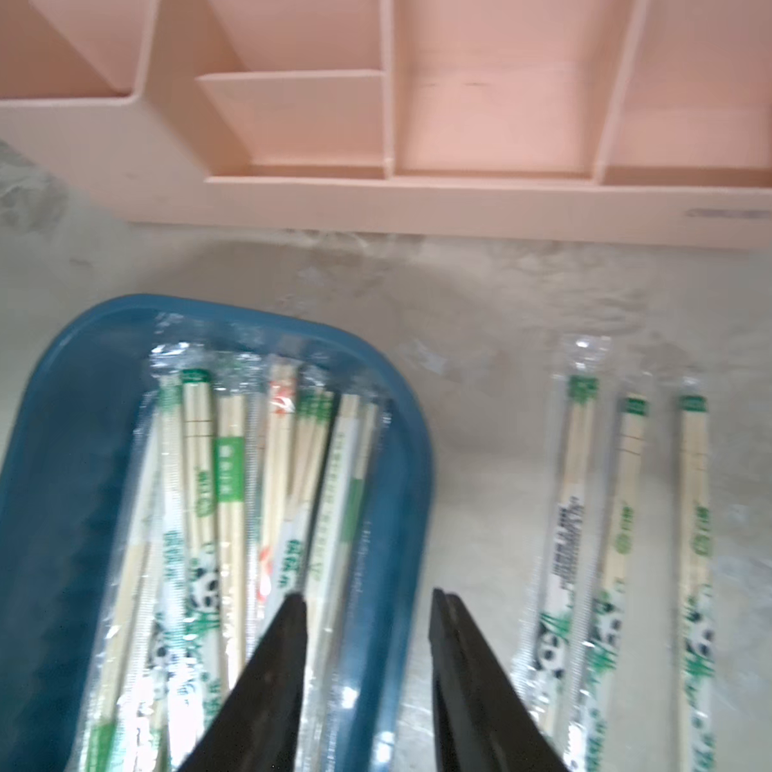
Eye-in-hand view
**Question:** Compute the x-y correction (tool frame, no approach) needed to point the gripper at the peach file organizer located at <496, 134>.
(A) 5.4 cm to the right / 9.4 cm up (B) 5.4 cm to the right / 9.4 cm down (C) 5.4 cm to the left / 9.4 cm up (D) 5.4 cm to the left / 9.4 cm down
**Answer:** A

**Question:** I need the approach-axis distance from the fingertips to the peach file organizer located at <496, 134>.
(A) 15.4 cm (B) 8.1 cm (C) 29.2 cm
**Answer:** A

